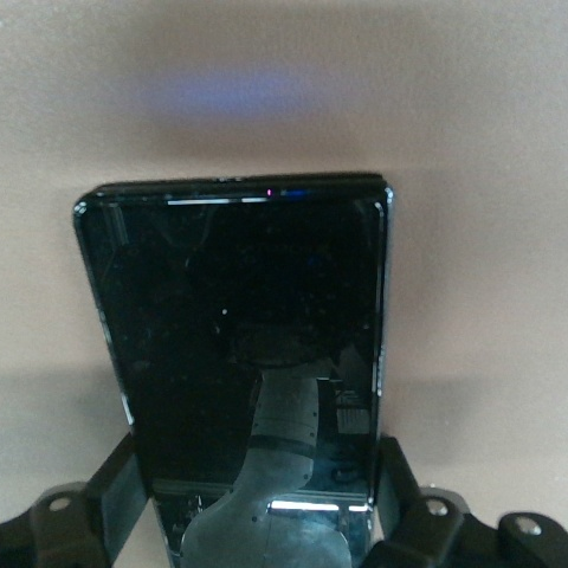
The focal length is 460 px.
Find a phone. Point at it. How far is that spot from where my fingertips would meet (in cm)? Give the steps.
Where the fingertips would meet: at (266, 452), depth ≈ 16.4 cm
Phone: at (239, 286), depth ≈ 10.9 cm
Ahead = object depth − fingertip depth = 10.9 − 16.4 = -5.5 cm
Right of the fingertips ≈ -0.3 cm
Down from the fingertips ≈ -5.9 cm
Distance = √(ahead² + right² + down²) = √((-5.5)² + (-0.3)² + (-5.9)²) = 8.1 cm
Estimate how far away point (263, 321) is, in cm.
11.3
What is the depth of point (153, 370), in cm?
12.2
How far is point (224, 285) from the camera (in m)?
0.109
